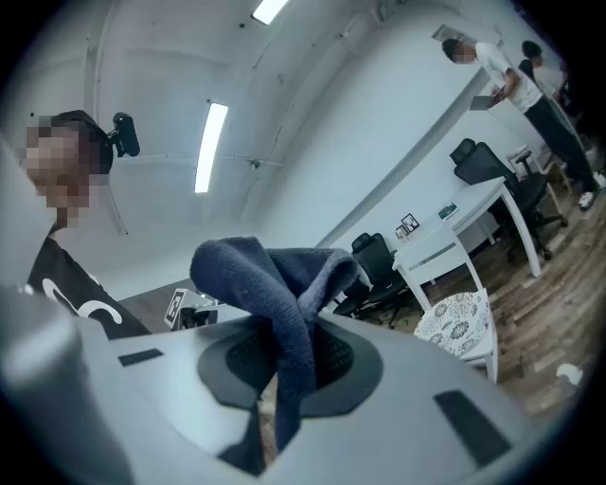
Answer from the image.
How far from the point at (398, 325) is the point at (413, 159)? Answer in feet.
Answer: 6.5 feet
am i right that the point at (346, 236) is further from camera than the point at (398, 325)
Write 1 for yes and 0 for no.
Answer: 1
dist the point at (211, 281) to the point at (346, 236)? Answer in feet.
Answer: 7.5 feet
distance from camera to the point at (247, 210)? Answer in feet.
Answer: 10.1 feet
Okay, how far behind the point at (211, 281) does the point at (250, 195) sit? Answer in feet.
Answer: 8.9 feet
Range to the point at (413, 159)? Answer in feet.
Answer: 4.4 feet
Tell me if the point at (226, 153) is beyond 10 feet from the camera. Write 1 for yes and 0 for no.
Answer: 0
